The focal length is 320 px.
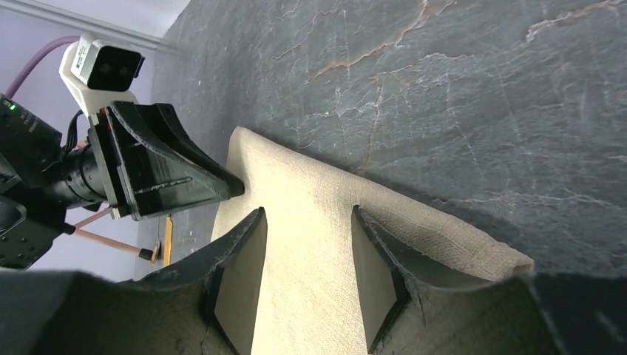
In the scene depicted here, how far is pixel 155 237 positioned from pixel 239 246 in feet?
1.947

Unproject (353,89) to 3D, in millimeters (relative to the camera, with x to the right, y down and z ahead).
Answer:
(23, -49, 175)

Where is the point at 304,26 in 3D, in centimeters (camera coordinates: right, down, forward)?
(-0.5, -10.7, 22.3)

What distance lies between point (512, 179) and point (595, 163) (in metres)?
0.022

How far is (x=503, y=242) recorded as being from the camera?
108 millimetres

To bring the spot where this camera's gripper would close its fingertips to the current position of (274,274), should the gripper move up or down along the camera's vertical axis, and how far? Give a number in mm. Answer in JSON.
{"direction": "down", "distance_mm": 51}

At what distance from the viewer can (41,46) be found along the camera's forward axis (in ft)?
2.368

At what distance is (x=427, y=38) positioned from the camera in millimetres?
139

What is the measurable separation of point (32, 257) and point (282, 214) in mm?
280

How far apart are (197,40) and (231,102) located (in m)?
0.198

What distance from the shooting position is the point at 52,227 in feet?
1.009

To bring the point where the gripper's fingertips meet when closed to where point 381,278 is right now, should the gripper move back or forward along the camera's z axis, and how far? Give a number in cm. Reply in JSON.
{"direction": "back", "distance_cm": 6.6}

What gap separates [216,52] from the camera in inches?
15.09

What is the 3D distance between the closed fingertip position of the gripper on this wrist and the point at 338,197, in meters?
0.029

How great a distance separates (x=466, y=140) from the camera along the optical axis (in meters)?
0.121

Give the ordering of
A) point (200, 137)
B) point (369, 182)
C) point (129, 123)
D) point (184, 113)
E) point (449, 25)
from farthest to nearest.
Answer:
point (184, 113)
point (200, 137)
point (129, 123)
point (369, 182)
point (449, 25)

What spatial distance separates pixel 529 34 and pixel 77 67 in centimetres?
31.7

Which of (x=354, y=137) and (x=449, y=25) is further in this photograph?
(x=354, y=137)

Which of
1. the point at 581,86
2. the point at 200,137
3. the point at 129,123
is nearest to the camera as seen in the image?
the point at 581,86

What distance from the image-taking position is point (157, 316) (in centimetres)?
5.0

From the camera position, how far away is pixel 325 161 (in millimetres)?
192

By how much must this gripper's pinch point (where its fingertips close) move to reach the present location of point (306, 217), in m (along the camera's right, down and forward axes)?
(-0.002, 0.007, 0.048)

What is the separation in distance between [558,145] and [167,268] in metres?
0.118

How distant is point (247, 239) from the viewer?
0.103 metres

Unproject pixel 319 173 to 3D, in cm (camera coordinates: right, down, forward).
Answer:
(0.4, -0.3, 18.8)

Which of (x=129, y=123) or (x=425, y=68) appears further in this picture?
(x=129, y=123)

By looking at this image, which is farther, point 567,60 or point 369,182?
point 369,182
